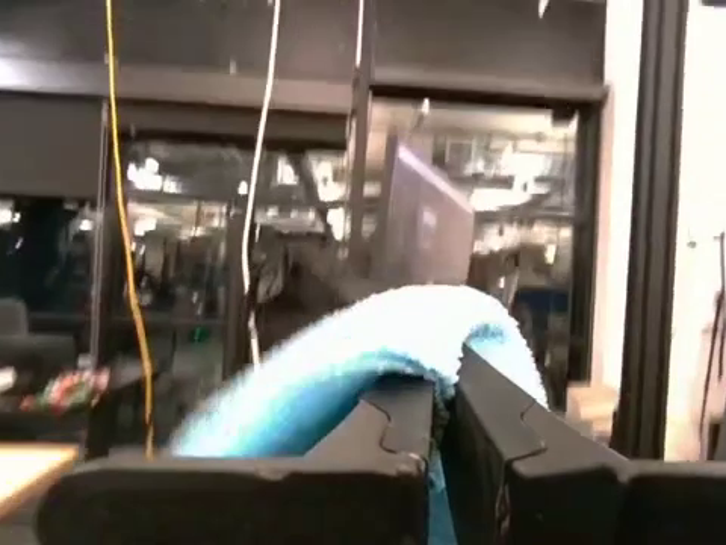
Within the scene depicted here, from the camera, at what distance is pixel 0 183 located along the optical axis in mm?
3215

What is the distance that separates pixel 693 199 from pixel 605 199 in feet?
1.673

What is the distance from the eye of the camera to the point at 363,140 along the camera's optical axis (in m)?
3.324

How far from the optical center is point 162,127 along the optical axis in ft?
10.618

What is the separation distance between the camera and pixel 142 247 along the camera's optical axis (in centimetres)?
335.0

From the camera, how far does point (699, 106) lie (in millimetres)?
2948

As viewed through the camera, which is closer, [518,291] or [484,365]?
[484,365]

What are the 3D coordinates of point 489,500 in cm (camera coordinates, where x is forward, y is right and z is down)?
(6.8, 1.8, 3.2)

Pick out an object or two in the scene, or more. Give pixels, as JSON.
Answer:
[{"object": "light blue towel", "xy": [345, 371]}]

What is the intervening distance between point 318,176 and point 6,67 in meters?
2.092

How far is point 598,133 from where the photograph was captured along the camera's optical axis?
3304 millimetres

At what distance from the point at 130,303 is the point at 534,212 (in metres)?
2.823

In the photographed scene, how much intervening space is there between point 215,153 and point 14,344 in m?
1.747

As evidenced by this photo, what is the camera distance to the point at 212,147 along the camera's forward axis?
130.47 inches

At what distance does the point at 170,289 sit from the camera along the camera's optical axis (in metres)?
3.365

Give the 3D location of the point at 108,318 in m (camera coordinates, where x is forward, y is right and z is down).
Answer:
(3.304, -1.697, 0.309)
